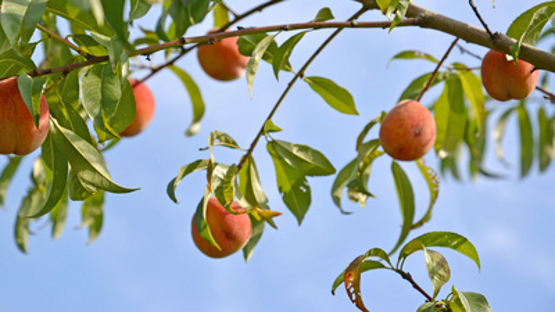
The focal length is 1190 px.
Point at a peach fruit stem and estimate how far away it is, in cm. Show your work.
Position in the image: (437, 70)
Opposite edges: (418, 101), (457, 38)
Apparent span = √((457 - 418)² + (101 - 38)²) = 74 px
Physical span ≈ 8.1 cm
Depth = focal length × physical span / apparent span = 1190 × 8.1 / 74 = 130.3 cm
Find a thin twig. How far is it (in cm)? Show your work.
Position in the image: (292, 83)
Opposite edges: (239, 168), (362, 7)
Apparent span = √((362 - 239)² + (168 - 7)²) = 203 px
Physical span ≈ 21.3 cm
Depth = focal length × physical span / apparent span = 1190 × 21.3 / 203 = 124.9 cm
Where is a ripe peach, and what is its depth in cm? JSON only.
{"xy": [9, 119], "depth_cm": 104.8}
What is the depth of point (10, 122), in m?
1.048
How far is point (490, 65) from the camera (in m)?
1.182
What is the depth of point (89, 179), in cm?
102.9
